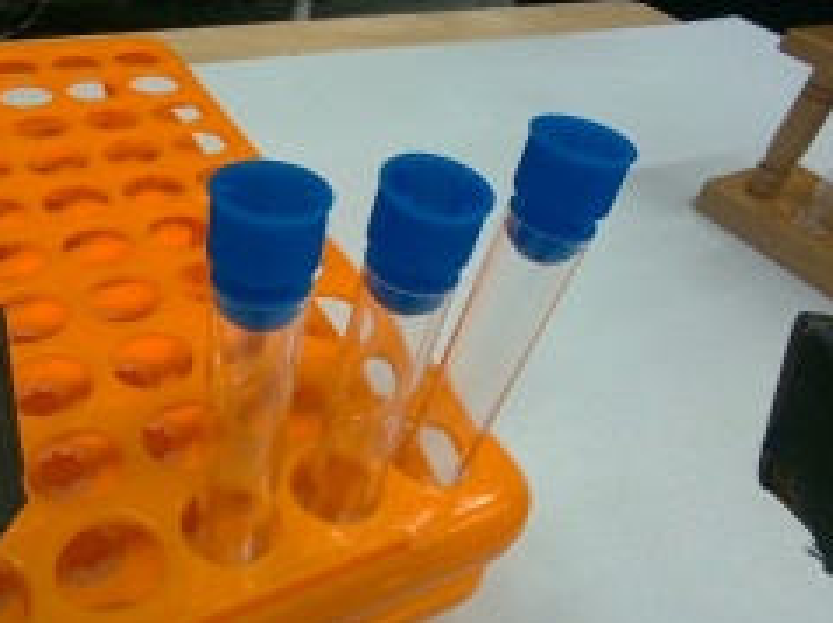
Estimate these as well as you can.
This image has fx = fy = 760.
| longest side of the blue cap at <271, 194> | 0.02 m |
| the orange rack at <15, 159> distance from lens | 0.22 m |
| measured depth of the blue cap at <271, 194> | 0.10 m |
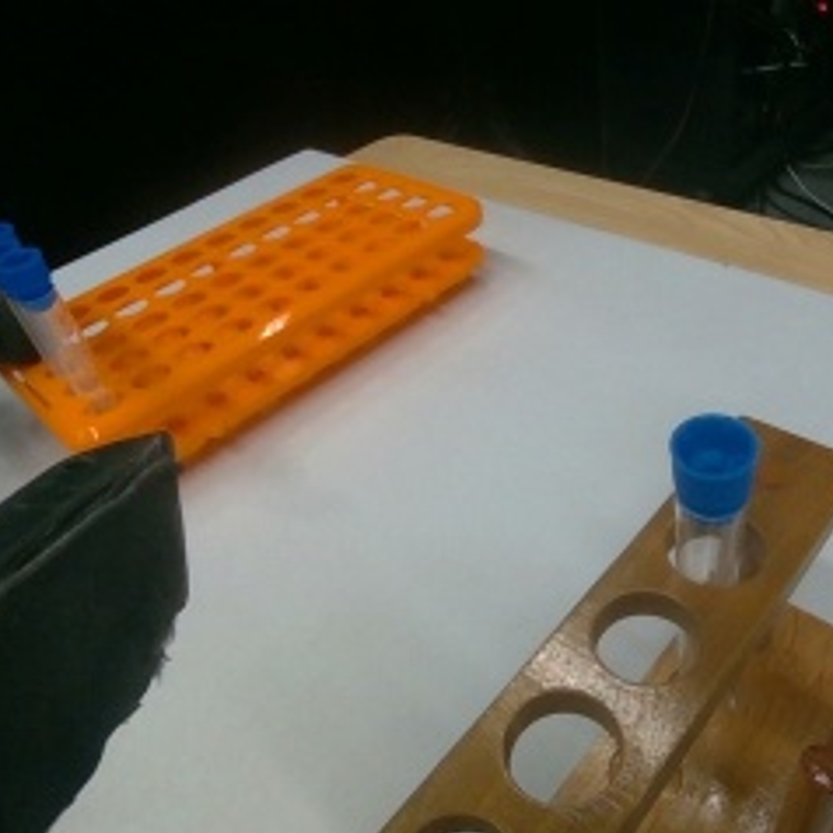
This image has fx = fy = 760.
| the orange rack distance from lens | 0.37 m |
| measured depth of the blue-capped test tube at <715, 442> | 0.15 m |
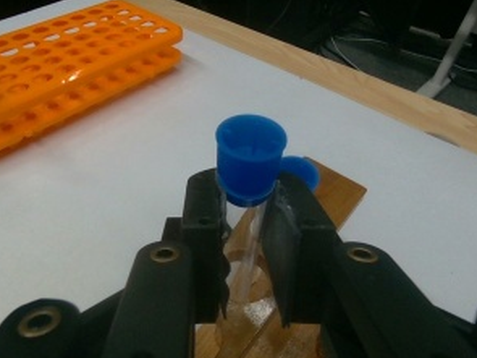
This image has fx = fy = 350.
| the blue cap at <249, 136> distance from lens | 0.08 m |
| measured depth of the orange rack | 0.31 m |
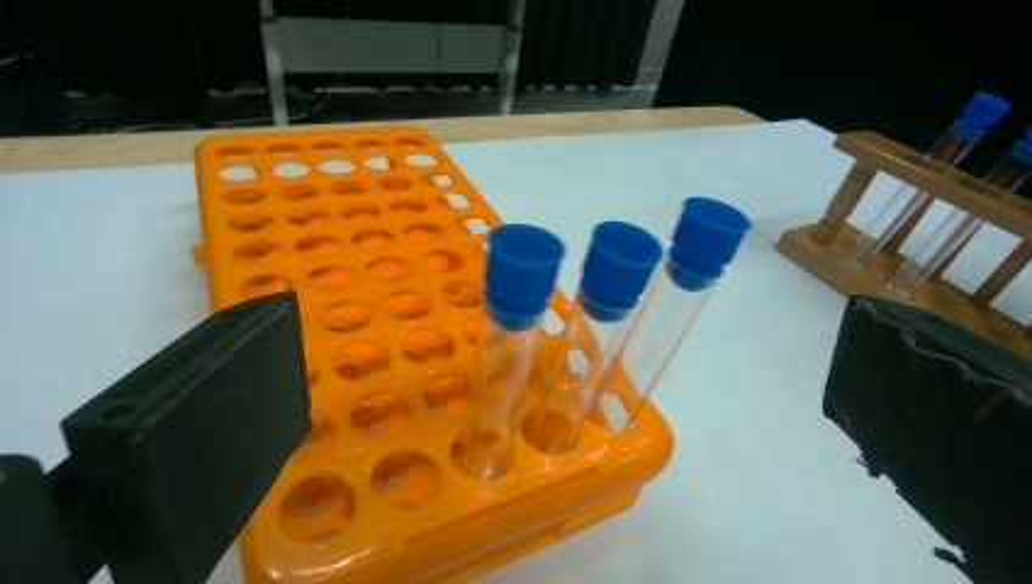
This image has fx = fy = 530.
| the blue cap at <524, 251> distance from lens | 0.11 m |
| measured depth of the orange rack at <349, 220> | 0.23 m |
